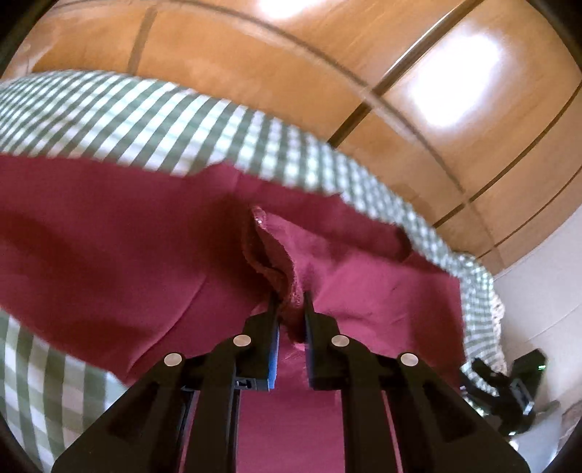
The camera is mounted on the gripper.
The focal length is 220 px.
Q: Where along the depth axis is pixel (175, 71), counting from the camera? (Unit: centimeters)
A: 22.2 centimeters
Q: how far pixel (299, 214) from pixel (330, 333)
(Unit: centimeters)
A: 13.3 centimeters
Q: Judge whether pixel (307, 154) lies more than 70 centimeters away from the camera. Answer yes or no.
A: no
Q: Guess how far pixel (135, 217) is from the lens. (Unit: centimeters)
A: 12.8 centimeters
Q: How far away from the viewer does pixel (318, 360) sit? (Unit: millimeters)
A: 74 millimeters
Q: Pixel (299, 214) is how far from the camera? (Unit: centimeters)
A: 20.3 centimeters
